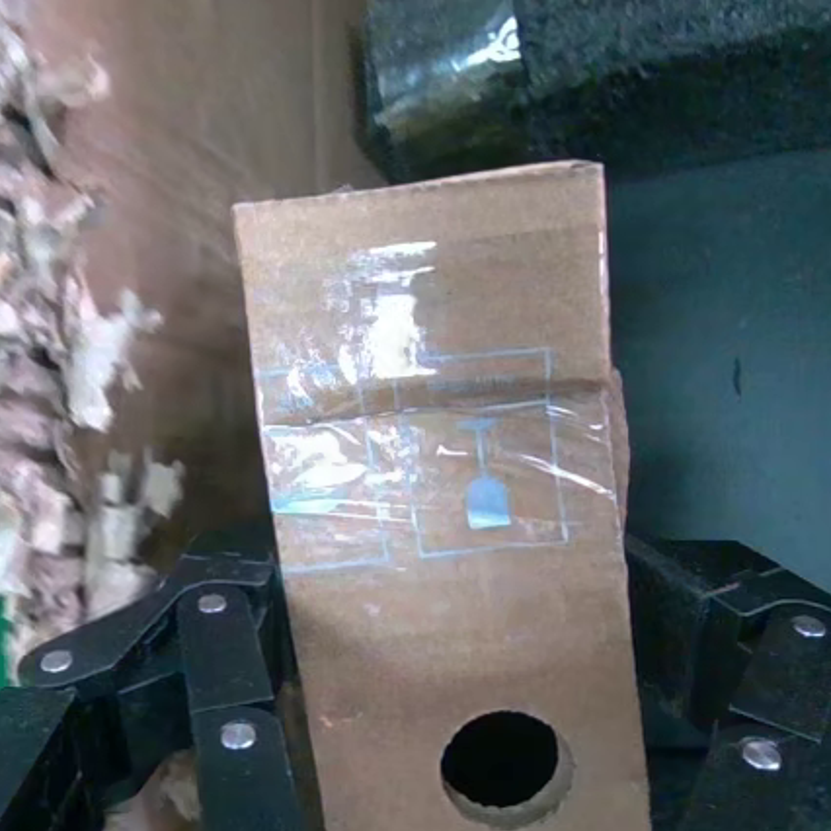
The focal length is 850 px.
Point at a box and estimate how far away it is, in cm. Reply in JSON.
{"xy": [428, 303], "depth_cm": 12.8}
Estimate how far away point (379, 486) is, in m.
0.131
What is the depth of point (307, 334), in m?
0.129
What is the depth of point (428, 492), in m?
0.131
